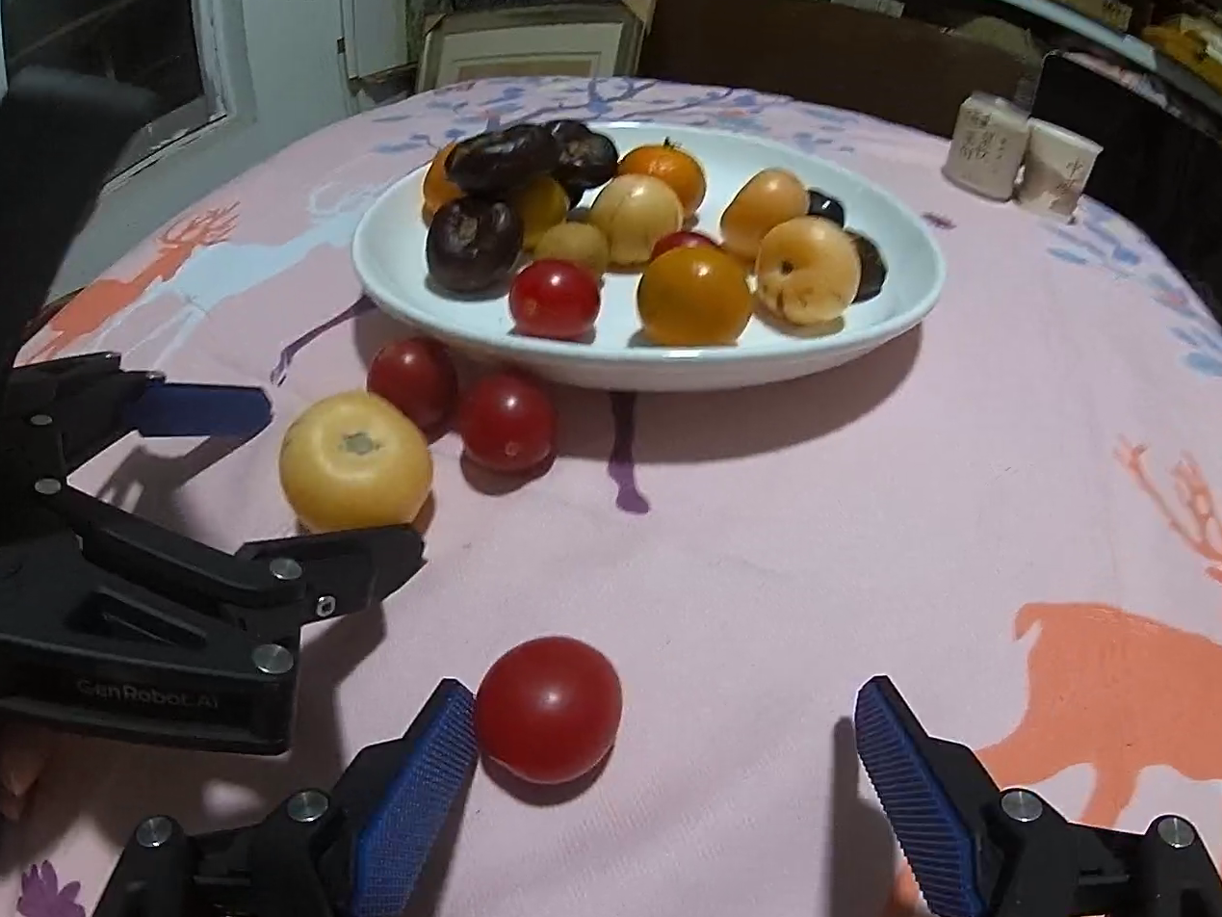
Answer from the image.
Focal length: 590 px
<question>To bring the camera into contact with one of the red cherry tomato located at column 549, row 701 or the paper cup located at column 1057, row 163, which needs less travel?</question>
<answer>the red cherry tomato</answer>
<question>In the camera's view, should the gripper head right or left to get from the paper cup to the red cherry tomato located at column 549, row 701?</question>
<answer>left</answer>
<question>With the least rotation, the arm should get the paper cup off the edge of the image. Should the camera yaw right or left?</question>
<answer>left</answer>
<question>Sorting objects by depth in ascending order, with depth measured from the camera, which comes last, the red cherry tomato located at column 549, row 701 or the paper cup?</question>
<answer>the paper cup</answer>
